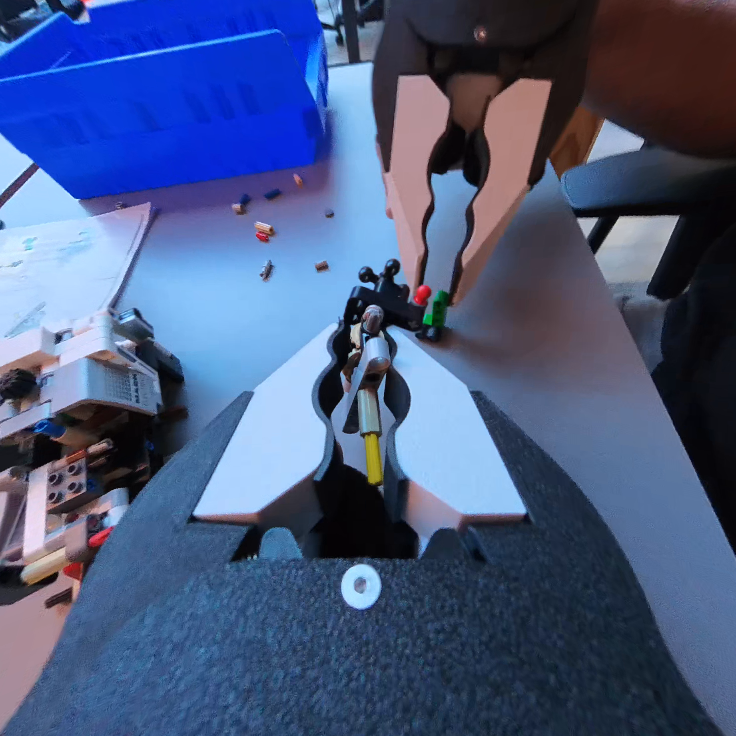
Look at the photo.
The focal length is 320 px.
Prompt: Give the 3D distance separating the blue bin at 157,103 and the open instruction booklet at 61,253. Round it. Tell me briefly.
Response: Estimated: 16cm.

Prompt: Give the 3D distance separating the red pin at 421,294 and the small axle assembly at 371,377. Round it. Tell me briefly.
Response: Estimated: 4cm.

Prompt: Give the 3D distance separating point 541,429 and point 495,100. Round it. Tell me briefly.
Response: Estimated: 16cm.

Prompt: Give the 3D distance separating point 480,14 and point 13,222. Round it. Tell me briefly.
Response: Estimated: 47cm.

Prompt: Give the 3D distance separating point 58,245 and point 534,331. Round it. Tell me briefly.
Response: Estimated: 42cm.

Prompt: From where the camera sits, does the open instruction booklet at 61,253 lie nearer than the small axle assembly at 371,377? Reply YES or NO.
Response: NO

